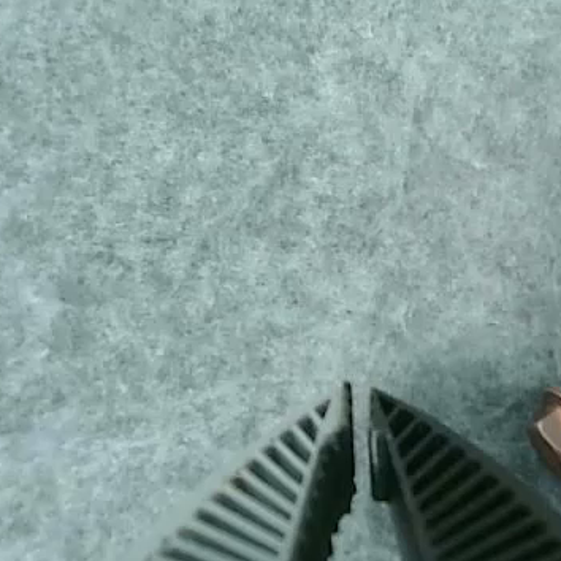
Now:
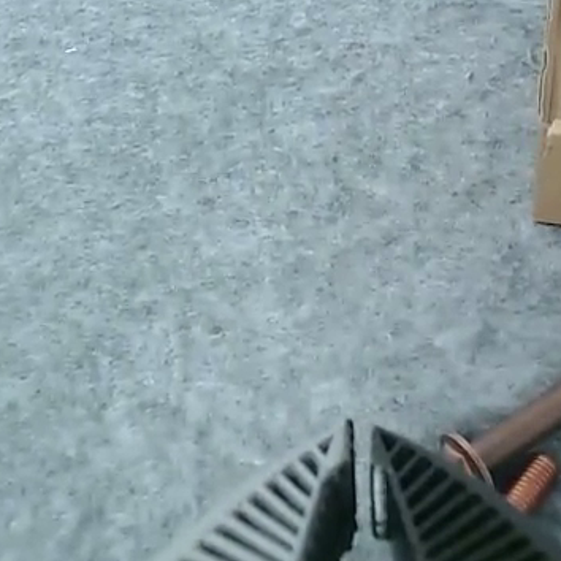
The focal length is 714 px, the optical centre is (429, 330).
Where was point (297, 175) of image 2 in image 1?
out of view
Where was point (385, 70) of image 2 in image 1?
out of view
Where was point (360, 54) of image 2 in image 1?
out of view
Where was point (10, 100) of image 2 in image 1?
out of view
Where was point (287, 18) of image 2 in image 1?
out of view
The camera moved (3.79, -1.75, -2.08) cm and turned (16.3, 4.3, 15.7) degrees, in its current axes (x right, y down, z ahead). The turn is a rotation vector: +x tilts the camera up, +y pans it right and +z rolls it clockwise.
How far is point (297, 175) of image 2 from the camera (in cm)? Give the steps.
Same point in image 1: out of view, so can't triangulate
Depth ≈ 22.8 cm
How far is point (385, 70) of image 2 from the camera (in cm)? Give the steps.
Same point in image 1: out of view, so can't triangulate
Depth ≈ 25.2 cm
